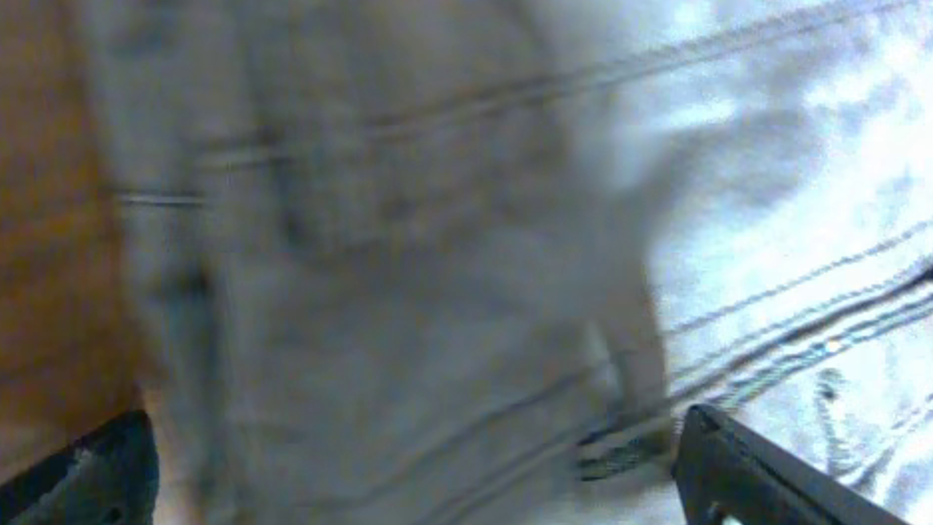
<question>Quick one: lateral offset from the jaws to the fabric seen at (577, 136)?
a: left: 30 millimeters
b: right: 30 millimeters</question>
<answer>b</answer>
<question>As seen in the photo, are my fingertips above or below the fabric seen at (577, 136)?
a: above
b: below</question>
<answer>b</answer>
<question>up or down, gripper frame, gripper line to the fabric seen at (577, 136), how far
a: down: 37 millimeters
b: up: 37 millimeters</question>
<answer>b</answer>
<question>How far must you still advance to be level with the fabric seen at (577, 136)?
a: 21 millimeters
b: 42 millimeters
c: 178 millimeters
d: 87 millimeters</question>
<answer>b</answer>
